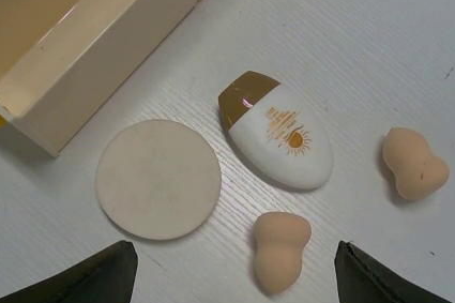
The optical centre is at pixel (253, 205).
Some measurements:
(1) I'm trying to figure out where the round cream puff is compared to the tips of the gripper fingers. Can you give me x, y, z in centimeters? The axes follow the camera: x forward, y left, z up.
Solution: (15.0, 6.1, 3.5)
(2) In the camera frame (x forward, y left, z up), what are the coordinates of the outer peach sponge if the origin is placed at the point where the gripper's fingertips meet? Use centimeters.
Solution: (15.2, -12.2, 4.6)
